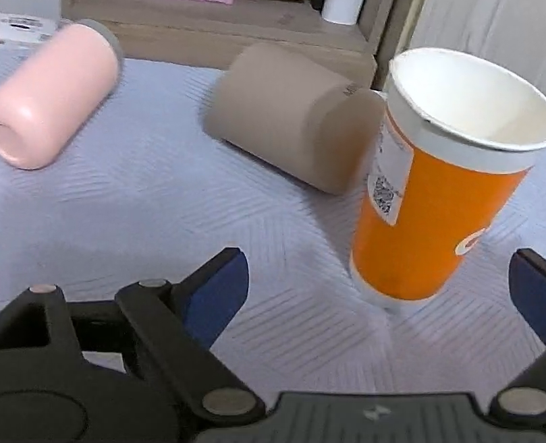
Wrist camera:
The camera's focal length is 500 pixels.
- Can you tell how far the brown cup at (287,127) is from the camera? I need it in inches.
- 12.4 inches from the camera.
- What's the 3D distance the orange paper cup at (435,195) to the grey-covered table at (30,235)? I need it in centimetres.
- roughly 22.7 centimetres
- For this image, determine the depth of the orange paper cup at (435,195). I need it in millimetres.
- About 213 millimetres from the camera.
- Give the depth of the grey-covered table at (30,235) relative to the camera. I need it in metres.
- I'd estimate 0.277 metres.
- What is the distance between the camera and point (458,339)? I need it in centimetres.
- 27.8 centimetres from the camera.
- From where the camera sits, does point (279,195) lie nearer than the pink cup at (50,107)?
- nope
